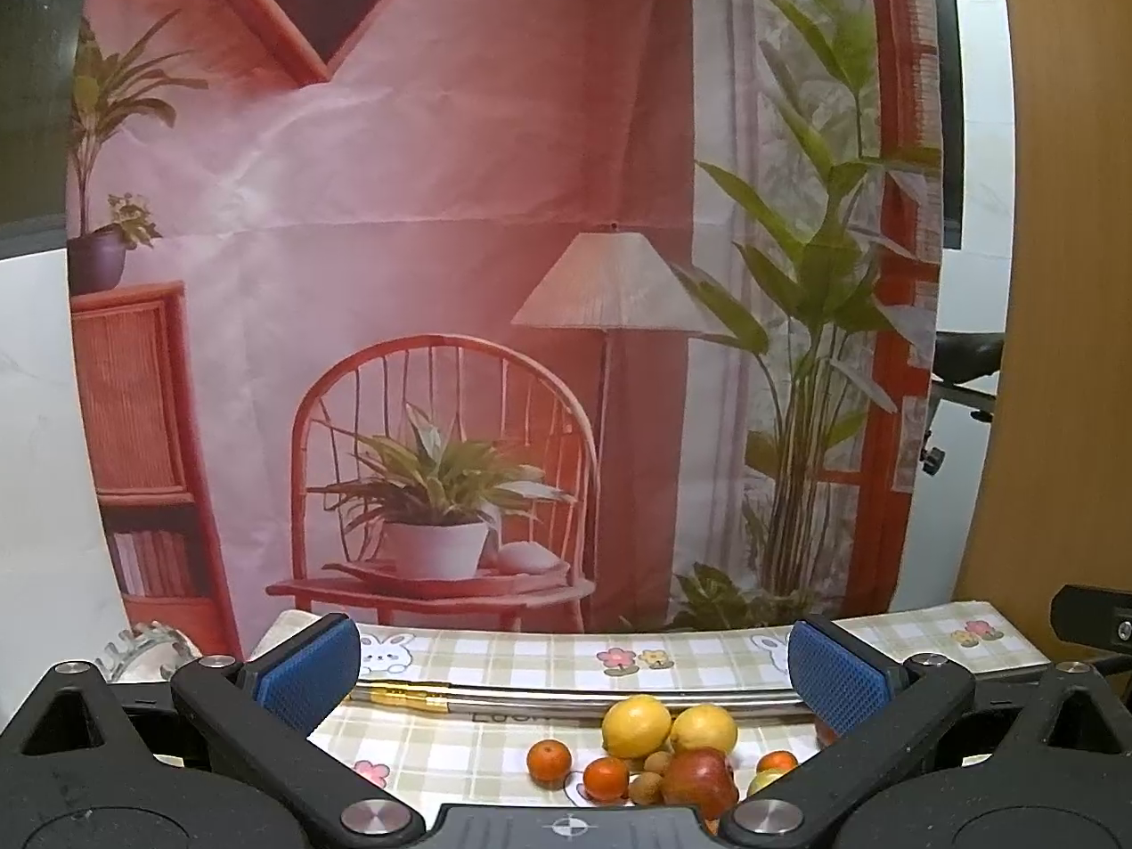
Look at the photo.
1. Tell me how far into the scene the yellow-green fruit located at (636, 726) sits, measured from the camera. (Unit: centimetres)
Around 53.5 cm
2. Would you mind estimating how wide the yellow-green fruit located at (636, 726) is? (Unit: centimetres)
Around 5.9 cm
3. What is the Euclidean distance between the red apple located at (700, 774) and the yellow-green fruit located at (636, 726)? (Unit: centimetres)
Around 8.4 cm
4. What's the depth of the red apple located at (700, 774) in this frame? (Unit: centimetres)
Around 46.4 cm
